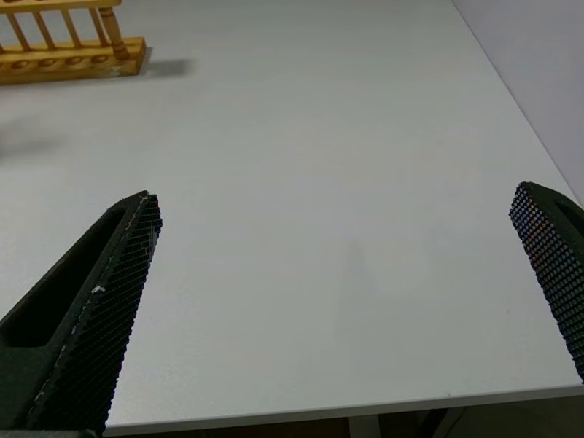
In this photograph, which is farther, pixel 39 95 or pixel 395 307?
pixel 39 95

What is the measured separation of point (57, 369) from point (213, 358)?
25.8 centimetres

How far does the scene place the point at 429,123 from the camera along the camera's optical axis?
0.49 m

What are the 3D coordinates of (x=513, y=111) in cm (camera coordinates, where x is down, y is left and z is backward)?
(-11.4, -23.7, -50.2)

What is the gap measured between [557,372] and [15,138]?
54.3cm

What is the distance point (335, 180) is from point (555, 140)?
211 millimetres

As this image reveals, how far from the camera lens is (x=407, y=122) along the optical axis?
0.49 metres

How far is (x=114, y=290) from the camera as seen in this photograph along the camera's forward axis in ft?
0.31

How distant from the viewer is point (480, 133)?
0.48 meters

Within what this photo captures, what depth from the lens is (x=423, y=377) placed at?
30.3 cm

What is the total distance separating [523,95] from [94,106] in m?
0.47

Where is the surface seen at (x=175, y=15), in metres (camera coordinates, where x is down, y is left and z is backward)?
(-0.301, 0.173, -0.705)

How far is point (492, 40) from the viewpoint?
565 millimetres

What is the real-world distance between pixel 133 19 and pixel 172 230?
450mm

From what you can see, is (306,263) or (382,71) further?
(382,71)

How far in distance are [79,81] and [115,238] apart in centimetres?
55.6

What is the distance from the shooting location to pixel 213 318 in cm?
34.3

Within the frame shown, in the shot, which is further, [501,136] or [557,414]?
[557,414]

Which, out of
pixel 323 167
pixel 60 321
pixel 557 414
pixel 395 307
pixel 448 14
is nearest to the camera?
pixel 60 321

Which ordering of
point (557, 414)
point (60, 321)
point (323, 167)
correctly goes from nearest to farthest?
point (60, 321) → point (323, 167) → point (557, 414)

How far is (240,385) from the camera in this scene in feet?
1.00

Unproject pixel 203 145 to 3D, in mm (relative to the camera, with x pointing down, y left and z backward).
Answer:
(-75, 90, -484)

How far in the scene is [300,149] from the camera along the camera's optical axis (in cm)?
47.0
